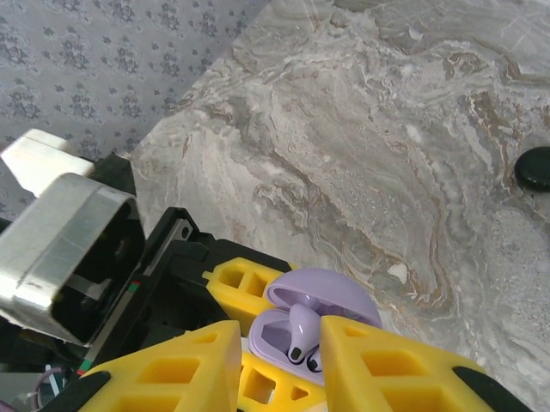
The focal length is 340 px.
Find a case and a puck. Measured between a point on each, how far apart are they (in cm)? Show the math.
Case: at (280, 330), depth ≈ 13.4 cm
Puck: at (537, 166), depth ≈ 33.0 cm
Difference in the image plane ≈ 27.3 cm
Depth difference = 33.0 − 13.4 = 19.6 cm
Total distance = √(difference in the image plane² + depth difference²) = √(27.3² + 19.6²) = 33.6 cm
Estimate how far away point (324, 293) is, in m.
0.126
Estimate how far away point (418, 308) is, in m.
0.333
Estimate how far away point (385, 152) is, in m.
0.427
